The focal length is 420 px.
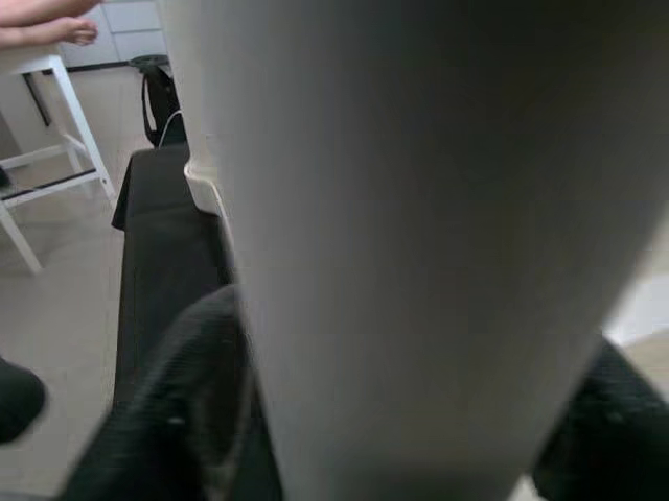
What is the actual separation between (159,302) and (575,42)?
304 millimetres

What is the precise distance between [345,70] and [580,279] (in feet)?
0.120

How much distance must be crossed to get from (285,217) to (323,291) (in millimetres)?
10

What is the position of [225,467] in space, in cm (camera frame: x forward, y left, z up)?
(6.8, 1.7, -3.5)

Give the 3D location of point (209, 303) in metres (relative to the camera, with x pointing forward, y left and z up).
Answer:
(0.079, 0.023, -0.010)

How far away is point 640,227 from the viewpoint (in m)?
0.049

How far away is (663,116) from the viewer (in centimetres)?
4.2

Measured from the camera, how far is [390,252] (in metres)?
0.047

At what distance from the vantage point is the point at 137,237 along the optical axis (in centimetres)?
36.0

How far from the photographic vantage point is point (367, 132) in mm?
43

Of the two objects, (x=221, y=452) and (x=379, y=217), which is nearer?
(x=379, y=217)

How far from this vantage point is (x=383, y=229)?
46mm

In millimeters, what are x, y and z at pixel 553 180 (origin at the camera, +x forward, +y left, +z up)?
(43, -23, 7)

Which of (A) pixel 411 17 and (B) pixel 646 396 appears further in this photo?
(B) pixel 646 396

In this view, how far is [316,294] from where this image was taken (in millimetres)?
53

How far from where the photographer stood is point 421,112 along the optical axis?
41mm

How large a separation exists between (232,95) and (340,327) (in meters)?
0.031

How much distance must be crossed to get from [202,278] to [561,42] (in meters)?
0.305

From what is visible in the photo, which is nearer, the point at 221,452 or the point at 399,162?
the point at 399,162

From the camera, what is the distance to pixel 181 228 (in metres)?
0.368

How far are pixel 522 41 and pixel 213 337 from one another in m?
0.058
